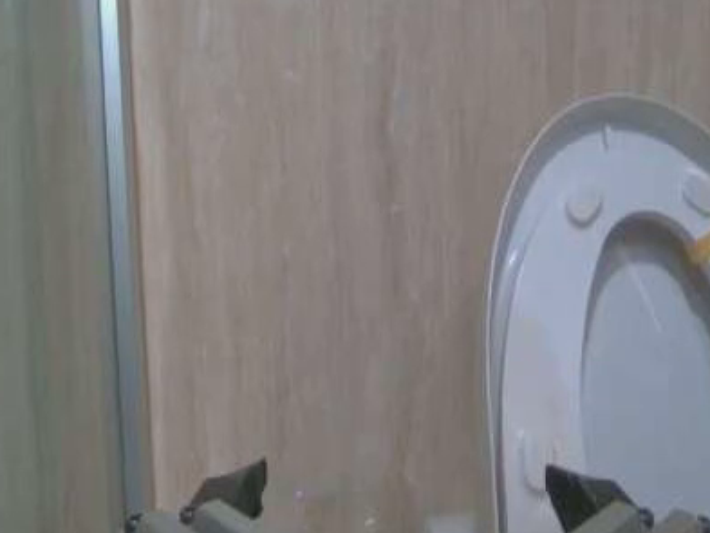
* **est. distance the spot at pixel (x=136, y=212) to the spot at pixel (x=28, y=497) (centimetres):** 32
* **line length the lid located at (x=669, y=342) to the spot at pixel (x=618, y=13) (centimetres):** 42
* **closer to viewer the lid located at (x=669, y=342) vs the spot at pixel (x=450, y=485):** lid located at (x=669, y=342)
